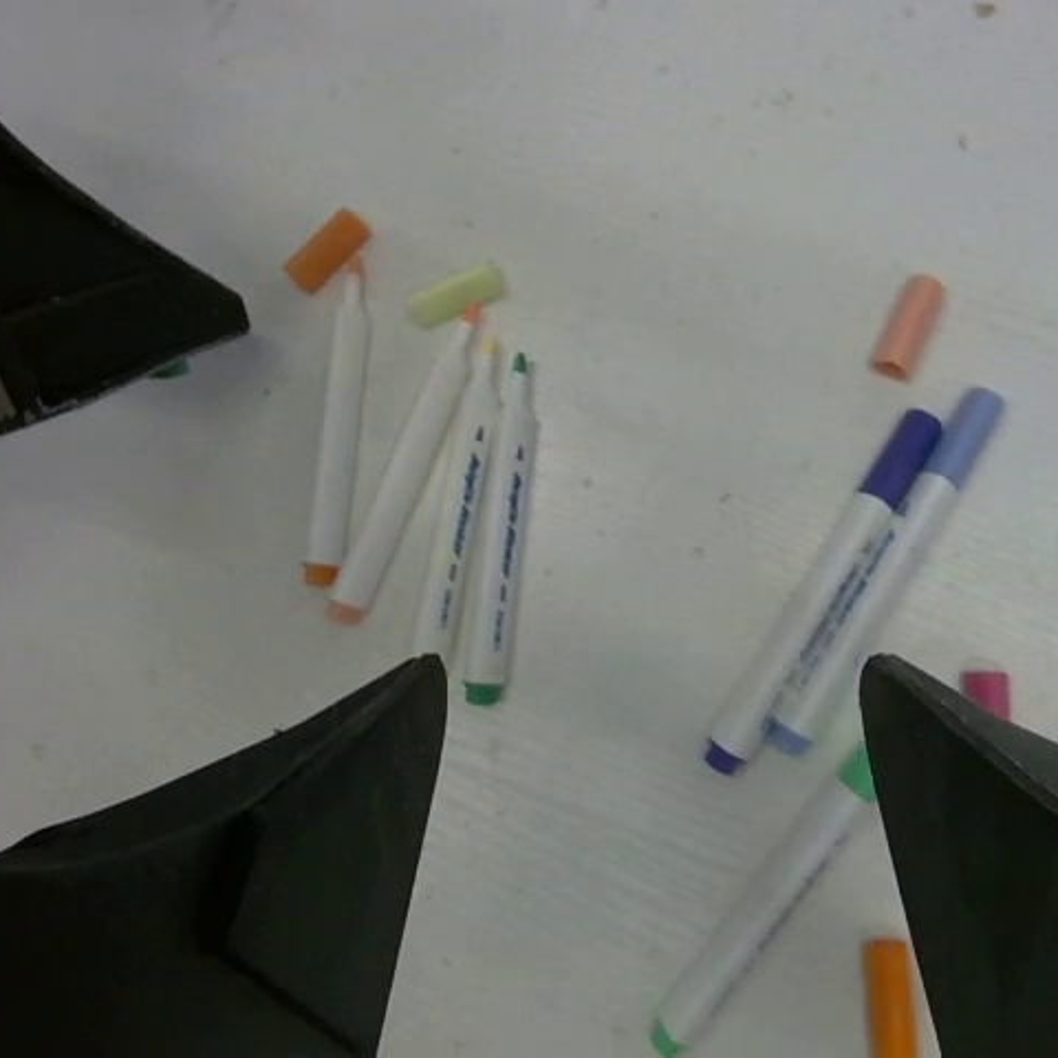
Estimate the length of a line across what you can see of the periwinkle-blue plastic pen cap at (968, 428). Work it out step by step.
Real size ≈ 2.9 cm
Edge pixels: (943, 475), (989, 390)
Size in pixels = sqrt((989 - 943)^2 + (475 - 390)^2) = 97 px
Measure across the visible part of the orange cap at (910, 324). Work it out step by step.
Real size ≈ 3.2 cm
Edge pixels: (886, 376), (932, 278)
Size in pixels = sqrt((932 - 886)^2 + (376 - 278)^2) = 108 px
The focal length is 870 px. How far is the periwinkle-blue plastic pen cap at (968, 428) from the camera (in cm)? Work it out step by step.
Depth = focal length * real size / size in pixels = 870 * 2.9 / 97 = 26.0 cm
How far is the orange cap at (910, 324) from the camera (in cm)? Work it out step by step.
Depth = focal length * real size / size in pixels = 870 * 3.2 / 108 = 25.8 cm
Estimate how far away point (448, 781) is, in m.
0.270
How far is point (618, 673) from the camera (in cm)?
26.8
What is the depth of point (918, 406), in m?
0.267
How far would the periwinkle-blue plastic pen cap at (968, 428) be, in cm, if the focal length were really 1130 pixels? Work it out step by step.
Depth = focal length * real size / size in pixels = 1130 * 2.9 / 97 = 33.8 cm
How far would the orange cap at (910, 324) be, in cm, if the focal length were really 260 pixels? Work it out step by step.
Depth = focal length * real size / size in pixels = 260 * 3.2 / 108 = 7.7 cm
